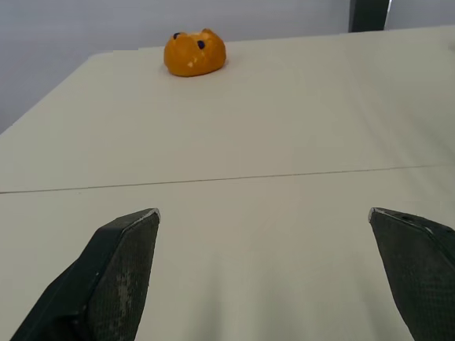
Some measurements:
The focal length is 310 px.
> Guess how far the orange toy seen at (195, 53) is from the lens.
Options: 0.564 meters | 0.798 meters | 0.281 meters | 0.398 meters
0.398 meters
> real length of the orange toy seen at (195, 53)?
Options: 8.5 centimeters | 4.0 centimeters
8.5 centimeters
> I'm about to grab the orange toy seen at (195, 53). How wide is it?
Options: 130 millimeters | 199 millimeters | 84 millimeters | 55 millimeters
55 millimeters
